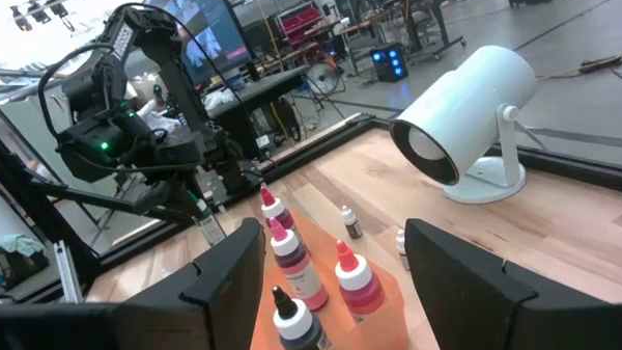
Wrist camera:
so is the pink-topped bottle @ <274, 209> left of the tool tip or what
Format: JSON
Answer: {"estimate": true}
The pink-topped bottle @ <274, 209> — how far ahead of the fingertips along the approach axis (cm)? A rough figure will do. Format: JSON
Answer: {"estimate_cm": 30}
